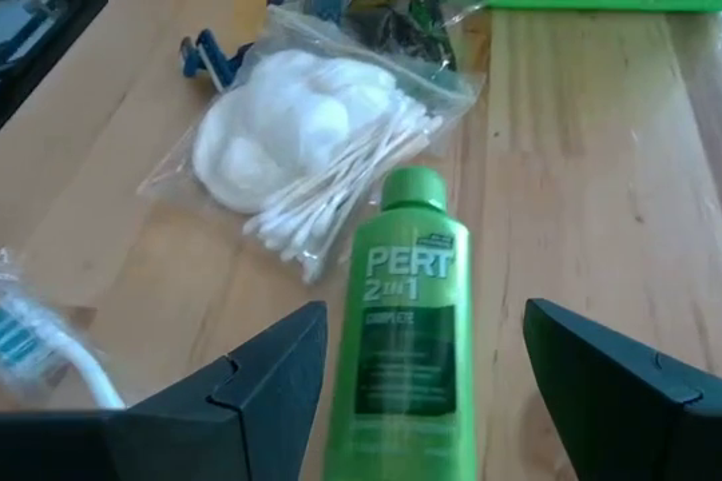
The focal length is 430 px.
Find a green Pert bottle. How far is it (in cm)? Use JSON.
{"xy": [404, 321], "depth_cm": 11.6}
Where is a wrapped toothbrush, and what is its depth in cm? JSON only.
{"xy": [16, 340], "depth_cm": 13.0}
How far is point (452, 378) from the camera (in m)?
0.110
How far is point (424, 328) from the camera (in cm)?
11.5
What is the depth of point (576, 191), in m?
0.166
